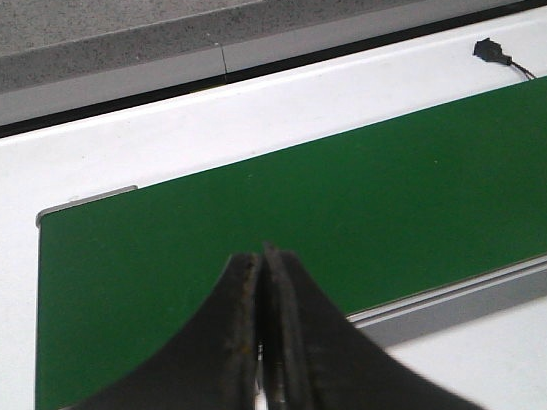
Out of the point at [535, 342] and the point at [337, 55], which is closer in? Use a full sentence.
Depth-wise, of the point at [535, 342] and the point at [337, 55], the nearer is the point at [535, 342].

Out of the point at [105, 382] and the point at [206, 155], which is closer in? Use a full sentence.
Depth-wise, of the point at [105, 382] and the point at [206, 155], the nearer is the point at [105, 382].

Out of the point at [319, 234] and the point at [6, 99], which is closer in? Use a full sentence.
Depth-wise, of the point at [319, 234] and the point at [6, 99], the nearer is the point at [319, 234].

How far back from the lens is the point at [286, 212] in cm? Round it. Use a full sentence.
Seen from the camera, the point at [286, 212] lies at a depth of 36 centimeters.

